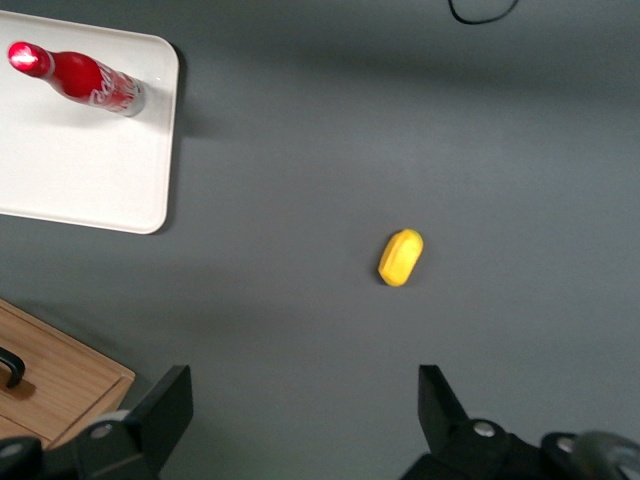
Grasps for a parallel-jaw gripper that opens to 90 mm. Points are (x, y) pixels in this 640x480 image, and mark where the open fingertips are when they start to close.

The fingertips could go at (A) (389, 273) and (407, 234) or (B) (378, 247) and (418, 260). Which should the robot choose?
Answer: B

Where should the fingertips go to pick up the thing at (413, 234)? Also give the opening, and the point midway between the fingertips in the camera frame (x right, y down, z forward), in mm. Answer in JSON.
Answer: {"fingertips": [[375, 277], [424, 236]], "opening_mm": 89, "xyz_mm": [106, 24, 545]}

